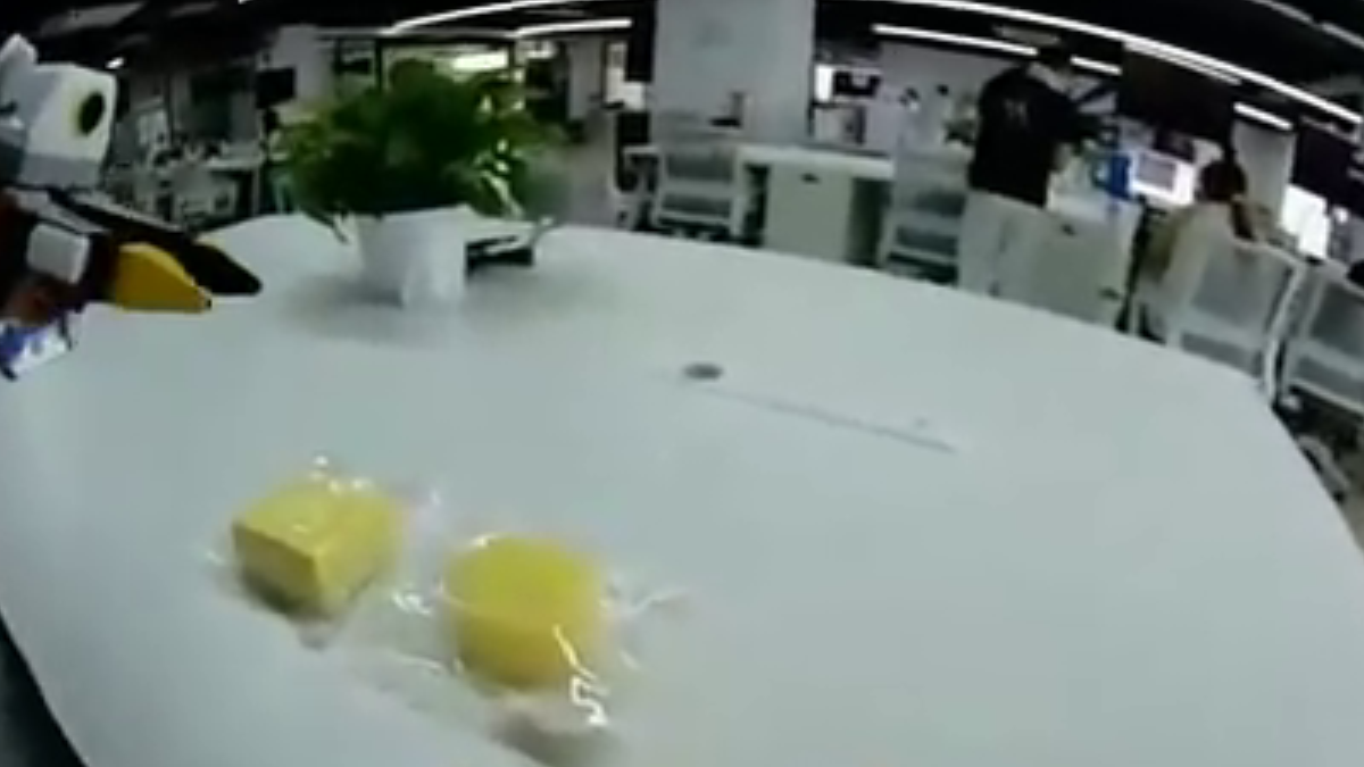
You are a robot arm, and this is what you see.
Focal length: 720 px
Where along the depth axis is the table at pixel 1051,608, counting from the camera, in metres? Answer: roughly 0.40 metres
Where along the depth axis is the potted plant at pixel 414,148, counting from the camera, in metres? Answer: roughly 0.74 metres
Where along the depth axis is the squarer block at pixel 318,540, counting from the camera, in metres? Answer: roughly 0.37 metres
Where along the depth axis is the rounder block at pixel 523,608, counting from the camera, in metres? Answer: roughly 0.33 metres
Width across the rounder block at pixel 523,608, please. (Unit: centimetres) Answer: roughly 8 centimetres
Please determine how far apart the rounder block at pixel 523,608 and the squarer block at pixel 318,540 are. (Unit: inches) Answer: roughly 5 inches
